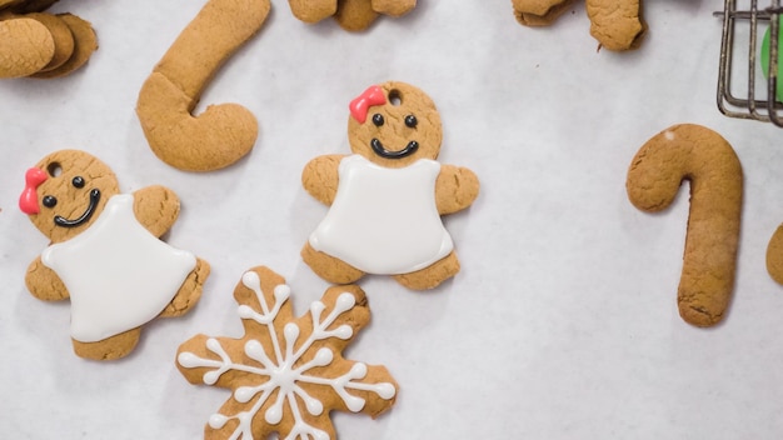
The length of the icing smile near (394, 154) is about 0.019 meters.
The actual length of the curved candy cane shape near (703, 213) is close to 0.088 meters.
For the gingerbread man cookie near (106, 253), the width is 0.075 meters.
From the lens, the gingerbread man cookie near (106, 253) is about 0.581 meters away.
